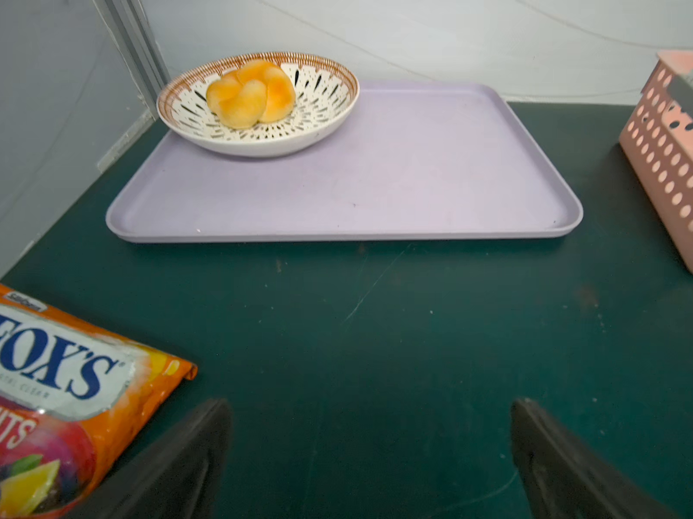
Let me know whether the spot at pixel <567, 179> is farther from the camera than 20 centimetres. yes
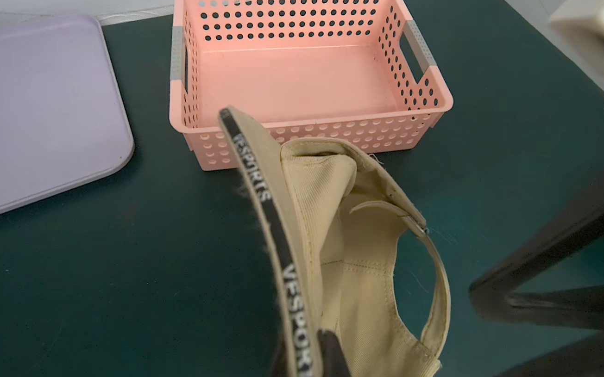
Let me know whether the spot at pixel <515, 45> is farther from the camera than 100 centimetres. no
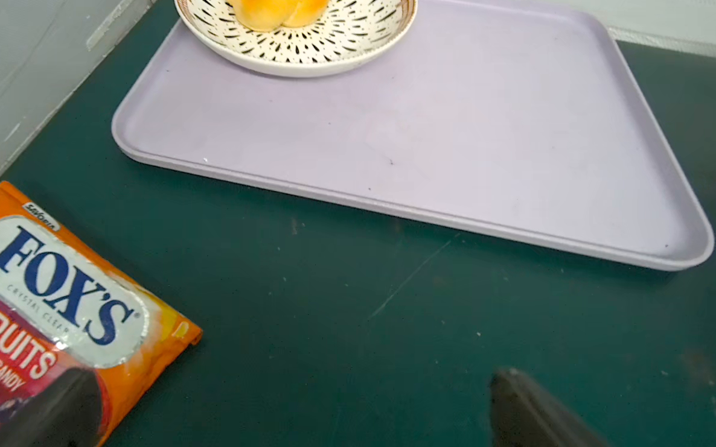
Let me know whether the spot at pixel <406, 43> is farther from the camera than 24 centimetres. yes
